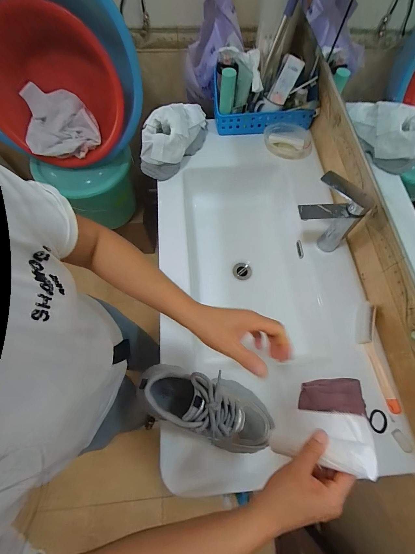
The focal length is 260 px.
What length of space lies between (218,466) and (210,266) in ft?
2.254

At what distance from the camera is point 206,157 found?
813 millimetres

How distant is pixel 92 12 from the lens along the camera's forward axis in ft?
1.995

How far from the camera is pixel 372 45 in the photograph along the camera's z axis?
872mm

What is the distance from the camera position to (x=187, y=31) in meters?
0.764

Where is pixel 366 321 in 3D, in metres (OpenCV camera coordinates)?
(0.370, 0.103, 0.608)

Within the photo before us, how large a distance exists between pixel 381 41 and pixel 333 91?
361 millimetres

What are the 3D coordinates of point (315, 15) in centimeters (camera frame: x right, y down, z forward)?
(31.1, -75.4, 75.2)

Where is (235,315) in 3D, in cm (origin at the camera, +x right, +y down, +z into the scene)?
(3.6, 4.9, 33.4)

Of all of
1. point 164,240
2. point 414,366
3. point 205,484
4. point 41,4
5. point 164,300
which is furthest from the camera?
point 164,240

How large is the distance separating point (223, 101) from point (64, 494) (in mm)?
1518

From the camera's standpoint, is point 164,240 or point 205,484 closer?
point 205,484

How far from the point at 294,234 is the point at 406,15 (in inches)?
29.10

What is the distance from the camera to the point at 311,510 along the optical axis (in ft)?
0.902

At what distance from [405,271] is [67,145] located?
38.26 inches

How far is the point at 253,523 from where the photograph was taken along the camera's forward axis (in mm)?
283

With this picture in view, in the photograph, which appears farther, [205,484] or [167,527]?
[205,484]

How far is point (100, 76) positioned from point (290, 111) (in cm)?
57.2

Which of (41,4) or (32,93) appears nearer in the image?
(41,4)

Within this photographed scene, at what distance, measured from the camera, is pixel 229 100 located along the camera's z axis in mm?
748

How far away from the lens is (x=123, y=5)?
0.655 meters

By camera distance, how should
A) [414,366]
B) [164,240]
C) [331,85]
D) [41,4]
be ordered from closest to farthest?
1. [414,366]
2. [41,4]
3. [331,85]
4. [164,240]

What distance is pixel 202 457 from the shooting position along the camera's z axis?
1.674 feet
